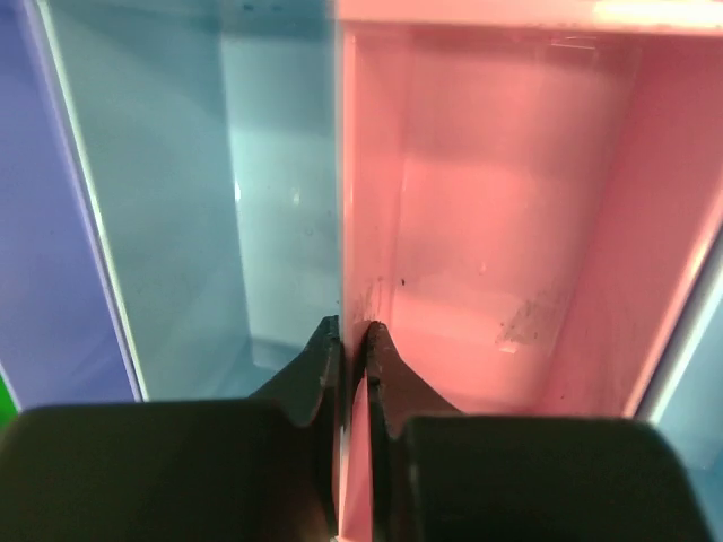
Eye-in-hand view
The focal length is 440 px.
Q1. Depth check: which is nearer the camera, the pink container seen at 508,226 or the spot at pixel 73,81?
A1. the spot at pixel 73,81

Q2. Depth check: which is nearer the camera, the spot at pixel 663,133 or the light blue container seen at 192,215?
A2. the spot at pixel 663,133

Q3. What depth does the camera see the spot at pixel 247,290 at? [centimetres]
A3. 20.4 cm

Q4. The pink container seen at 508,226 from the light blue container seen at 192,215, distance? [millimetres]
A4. 117 mm

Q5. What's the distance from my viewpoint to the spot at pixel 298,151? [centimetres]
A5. 17.1 cm

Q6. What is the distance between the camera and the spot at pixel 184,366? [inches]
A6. 6.8 in

